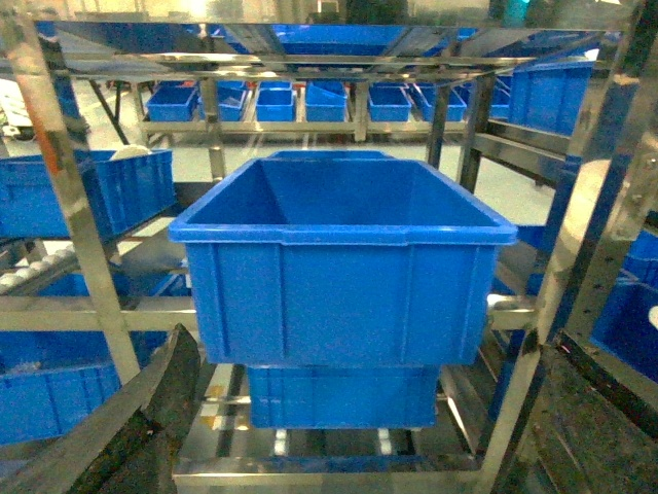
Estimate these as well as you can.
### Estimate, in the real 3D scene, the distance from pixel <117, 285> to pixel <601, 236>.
about 28.2 in

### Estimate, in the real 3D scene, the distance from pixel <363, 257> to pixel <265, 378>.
about 21.7 in

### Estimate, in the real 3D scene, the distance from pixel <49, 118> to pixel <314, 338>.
about 15.6 in

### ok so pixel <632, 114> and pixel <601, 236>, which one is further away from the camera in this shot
pixel <601, 236>

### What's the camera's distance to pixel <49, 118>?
about 18.7 in

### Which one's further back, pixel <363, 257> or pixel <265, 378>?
pixel <265, 378>

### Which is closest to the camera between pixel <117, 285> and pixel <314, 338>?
pixel <314, 338>

